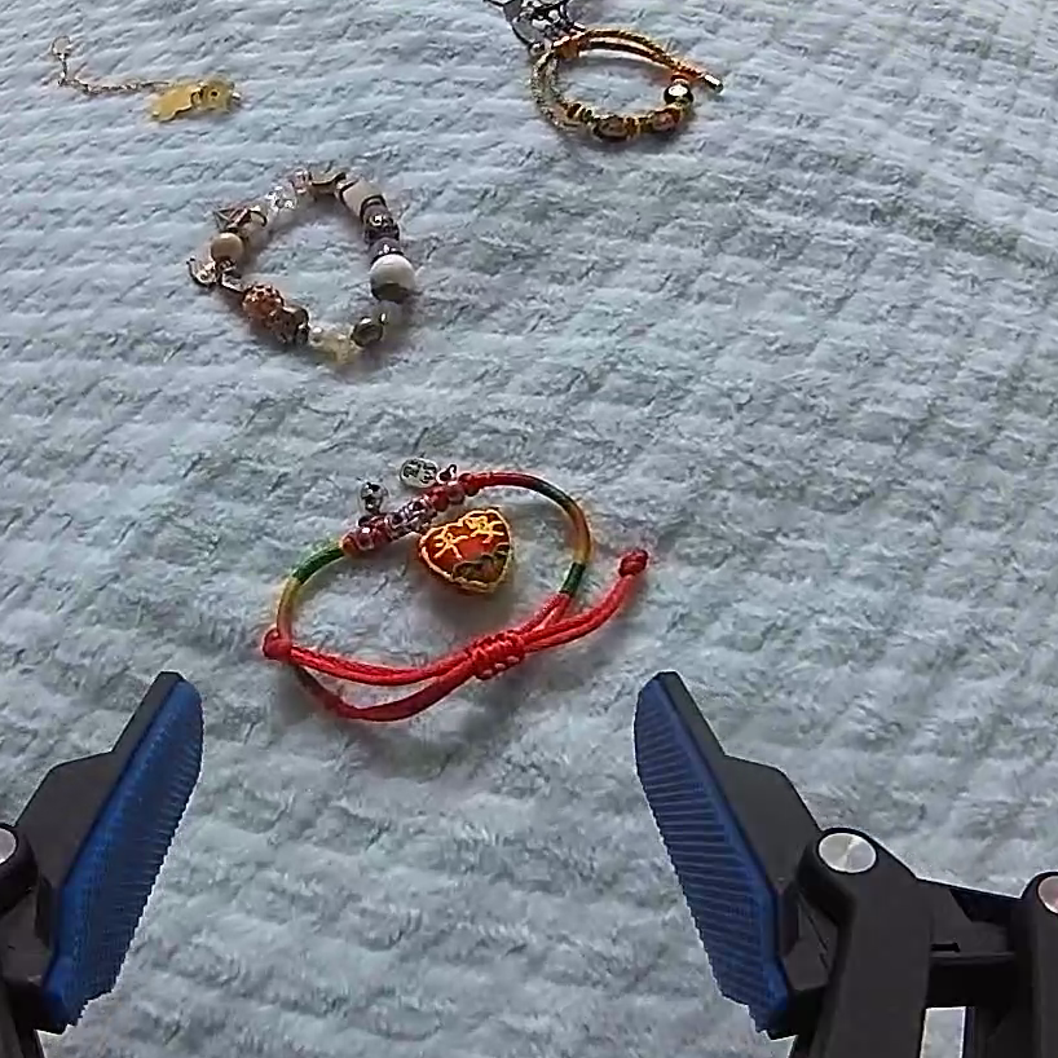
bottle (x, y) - not in frame
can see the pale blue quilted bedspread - yes
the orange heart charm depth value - 17 cm
